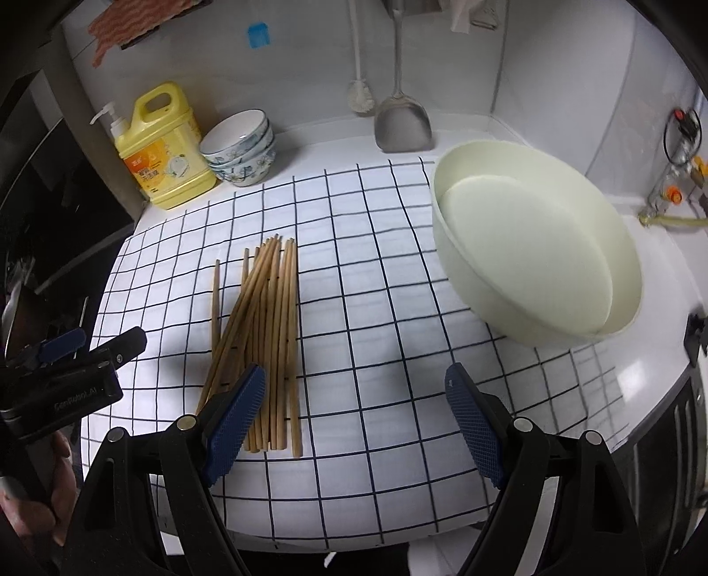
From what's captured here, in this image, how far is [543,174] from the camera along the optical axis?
0.305m

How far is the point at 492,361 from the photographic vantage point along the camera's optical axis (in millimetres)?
240

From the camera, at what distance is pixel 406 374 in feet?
0.801

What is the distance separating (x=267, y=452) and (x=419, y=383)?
15.7cm

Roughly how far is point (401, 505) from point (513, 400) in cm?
14.3

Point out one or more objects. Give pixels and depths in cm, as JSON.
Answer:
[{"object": "yellow detergent jug", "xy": [164, 155], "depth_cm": 30.6}, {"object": "hanging metal spatula", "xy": [403, 120], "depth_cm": 35.3}]

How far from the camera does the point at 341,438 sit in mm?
221

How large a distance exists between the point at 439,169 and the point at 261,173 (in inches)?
10.83

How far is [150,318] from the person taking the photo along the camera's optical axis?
295 mm

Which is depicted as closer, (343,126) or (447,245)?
(447,245)

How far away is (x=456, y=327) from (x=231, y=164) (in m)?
0.374

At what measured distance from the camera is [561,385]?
216 mm

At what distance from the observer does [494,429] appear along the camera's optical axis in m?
0.070

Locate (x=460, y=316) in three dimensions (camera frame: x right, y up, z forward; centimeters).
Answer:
(10.9, -1.5, 26.7)

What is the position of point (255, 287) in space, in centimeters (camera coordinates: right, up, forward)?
(-11.2, 1.7, 29.2)

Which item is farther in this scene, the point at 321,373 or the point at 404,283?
the point at 404,283

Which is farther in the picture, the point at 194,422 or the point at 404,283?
the point at 404,283

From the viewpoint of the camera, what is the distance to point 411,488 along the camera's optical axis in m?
0.191
